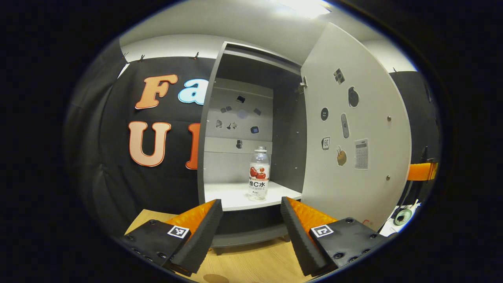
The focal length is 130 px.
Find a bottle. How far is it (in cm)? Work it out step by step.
Position in the image: (261, 161)
Edges: (248, 173), (269, 174)
Apparent size = √((269 − 248)² + (174 − 173)²) = 21 px
Actual size ≈ 6.2 cm
Depth = focal length × actual size ÷ apparent size = 130 × 6.2 ÷ 21 = 38.4 cm
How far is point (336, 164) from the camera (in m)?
0.290
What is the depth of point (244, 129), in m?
0.643
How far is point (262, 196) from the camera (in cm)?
36.0
